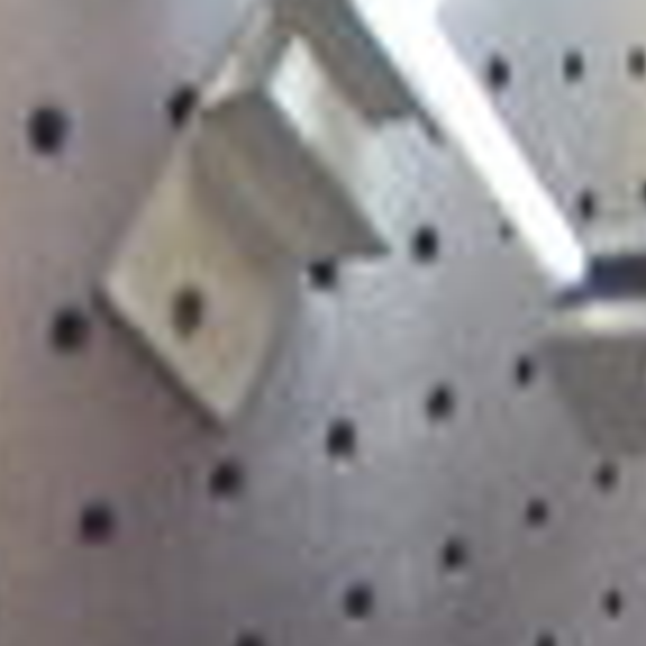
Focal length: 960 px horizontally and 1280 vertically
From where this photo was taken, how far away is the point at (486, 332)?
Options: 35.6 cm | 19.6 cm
19.6 cm

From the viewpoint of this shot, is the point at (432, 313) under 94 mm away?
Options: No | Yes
No

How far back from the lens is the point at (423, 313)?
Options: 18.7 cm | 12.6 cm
18.7 cm

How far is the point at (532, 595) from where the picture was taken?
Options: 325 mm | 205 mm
205 mm

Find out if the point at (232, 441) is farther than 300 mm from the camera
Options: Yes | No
No

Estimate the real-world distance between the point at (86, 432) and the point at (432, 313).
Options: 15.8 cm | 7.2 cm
7.2 cm

